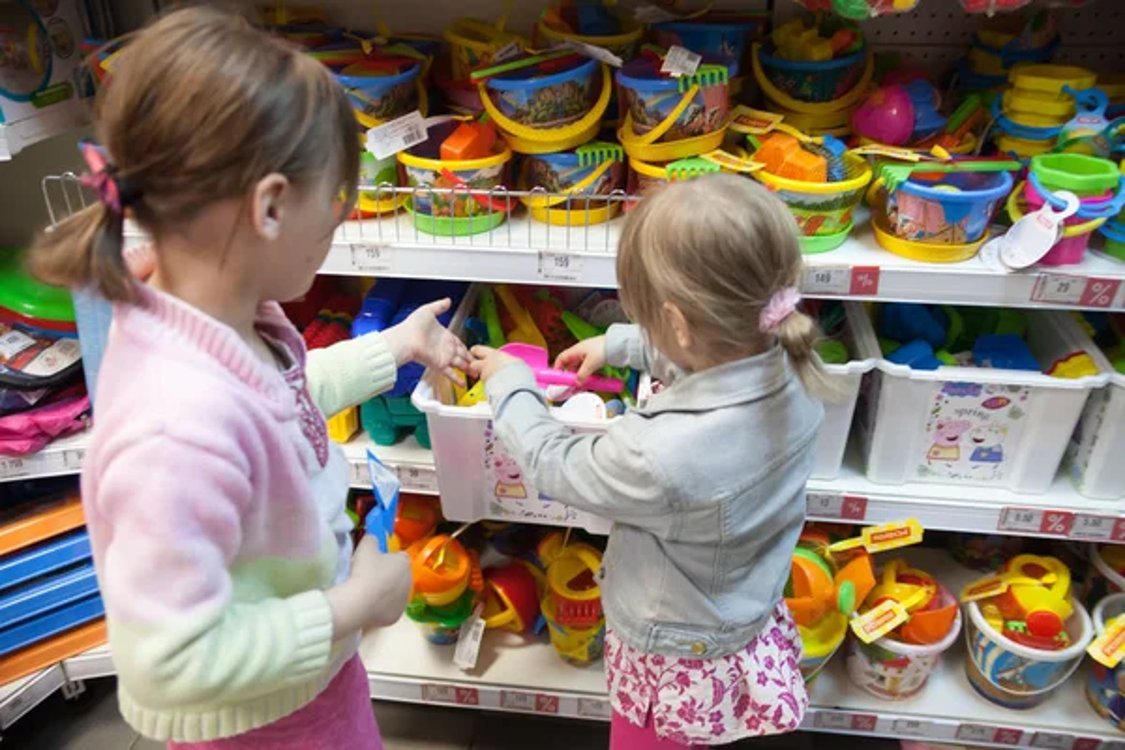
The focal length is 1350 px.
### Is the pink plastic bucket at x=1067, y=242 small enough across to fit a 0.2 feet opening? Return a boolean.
false

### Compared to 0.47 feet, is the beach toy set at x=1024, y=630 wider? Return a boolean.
true

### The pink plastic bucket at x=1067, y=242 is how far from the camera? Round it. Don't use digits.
six feet

